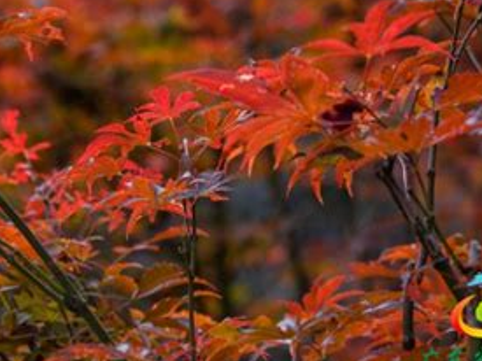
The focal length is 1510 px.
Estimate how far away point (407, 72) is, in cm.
77.8
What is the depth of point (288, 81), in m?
0.71
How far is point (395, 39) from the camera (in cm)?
82.2
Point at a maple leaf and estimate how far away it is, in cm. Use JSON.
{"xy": [379, 34], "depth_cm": 81.2}
